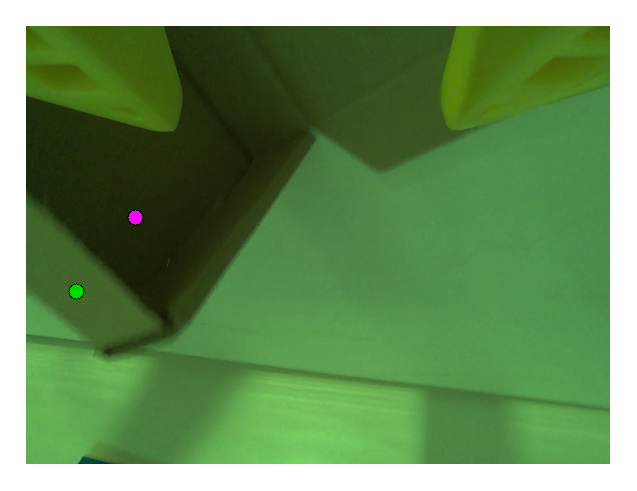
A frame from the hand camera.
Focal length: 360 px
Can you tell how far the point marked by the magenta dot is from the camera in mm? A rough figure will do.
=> 164 millimeters
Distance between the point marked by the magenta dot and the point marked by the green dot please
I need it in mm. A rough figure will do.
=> 57 millimeters
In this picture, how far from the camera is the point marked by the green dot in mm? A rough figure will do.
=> 115 millimeters
